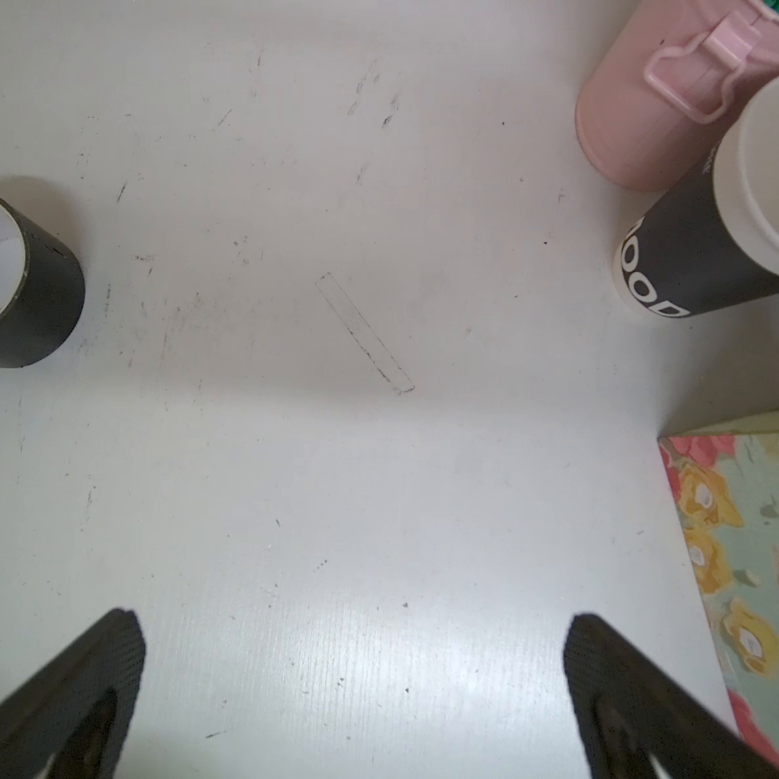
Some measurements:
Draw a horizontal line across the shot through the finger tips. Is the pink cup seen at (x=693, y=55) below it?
no

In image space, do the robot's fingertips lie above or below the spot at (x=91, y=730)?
above

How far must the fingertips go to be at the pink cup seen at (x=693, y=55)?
11.3 in

